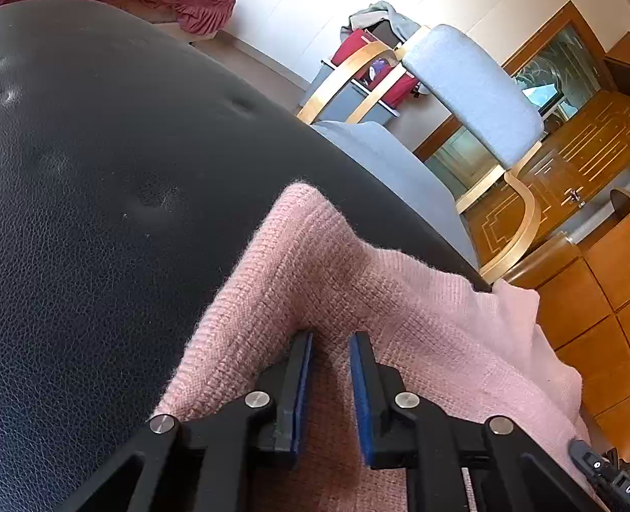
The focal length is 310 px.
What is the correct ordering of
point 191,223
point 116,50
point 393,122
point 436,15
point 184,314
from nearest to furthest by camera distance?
point 184,314 → point 191,223 → point 116,50 → point 436,15 → point 393,122

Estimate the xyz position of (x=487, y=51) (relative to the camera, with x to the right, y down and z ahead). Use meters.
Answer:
(1.249, -1.524, 1.665)

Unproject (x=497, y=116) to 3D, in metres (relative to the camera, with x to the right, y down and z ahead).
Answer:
(0.518, -0.404, 0.717)

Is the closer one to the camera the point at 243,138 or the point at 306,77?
the point at 243,138

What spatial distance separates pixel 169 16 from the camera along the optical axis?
0.861 metres

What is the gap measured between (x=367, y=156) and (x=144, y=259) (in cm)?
53.3

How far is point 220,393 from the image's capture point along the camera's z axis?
3.34 inches

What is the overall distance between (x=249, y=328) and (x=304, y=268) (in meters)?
0.034

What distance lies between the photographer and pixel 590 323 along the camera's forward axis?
0.950m

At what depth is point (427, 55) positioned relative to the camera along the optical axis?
696 millimetres

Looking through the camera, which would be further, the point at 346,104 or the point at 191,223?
the point at 346,104

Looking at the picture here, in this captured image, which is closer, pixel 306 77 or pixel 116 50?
pixel 116 50

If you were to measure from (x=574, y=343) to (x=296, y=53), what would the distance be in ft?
8.051

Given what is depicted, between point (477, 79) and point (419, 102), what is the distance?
1.519 metres

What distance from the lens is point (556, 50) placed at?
5.790 ft

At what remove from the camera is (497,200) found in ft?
7.945

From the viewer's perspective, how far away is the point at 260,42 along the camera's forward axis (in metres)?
1.876

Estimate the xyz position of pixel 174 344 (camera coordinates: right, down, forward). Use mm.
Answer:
(-50, 31, 99)

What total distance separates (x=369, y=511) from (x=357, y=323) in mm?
81

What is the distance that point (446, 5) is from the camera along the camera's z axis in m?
1.505

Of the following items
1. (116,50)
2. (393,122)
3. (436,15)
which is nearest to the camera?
(116,50)

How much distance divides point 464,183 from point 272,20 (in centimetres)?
240.4

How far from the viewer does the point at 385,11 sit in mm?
1404
